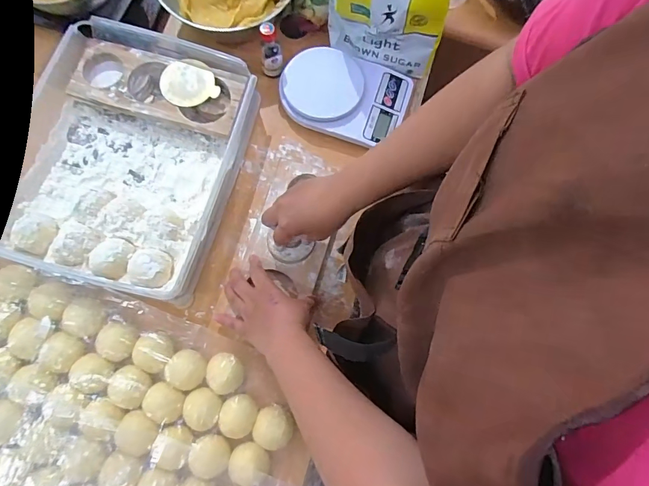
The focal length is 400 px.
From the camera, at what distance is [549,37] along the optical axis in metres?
0.291

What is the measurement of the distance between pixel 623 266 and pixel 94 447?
568 millimetres

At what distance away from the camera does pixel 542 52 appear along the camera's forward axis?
299 millimetres

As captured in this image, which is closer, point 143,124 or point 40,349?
point 40,349

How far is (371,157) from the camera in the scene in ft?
1.434

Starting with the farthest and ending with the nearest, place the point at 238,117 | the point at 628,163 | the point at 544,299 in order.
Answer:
the point at 238,117 > the point at 544,299 > the point at 628,163

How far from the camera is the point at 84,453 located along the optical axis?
0.480 meters

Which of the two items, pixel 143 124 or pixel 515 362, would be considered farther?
pixel 143 124

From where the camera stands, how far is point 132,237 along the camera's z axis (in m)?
0.547

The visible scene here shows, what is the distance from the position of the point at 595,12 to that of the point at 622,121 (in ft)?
0.454

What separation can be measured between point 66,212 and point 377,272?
459mm

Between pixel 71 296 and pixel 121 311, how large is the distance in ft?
0.233

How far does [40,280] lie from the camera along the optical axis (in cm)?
52.7

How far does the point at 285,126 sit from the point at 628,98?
20.38 inches

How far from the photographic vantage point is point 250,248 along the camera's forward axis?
0.573m

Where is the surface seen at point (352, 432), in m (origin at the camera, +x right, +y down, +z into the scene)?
(0.022, 0.152, 0.316)

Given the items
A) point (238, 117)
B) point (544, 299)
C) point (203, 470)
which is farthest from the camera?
point (238, 117)

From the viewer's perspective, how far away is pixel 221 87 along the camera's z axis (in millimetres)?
599

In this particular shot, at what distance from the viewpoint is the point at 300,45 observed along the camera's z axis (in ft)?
2.201

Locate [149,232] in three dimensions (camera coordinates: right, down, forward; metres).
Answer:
(-0.240, -0.014, 0.543)

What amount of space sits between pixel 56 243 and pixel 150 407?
251 millimetres

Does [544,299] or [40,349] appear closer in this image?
[544,299]

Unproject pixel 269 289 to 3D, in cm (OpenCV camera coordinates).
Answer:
(-7.0, 5.9, 50.3)
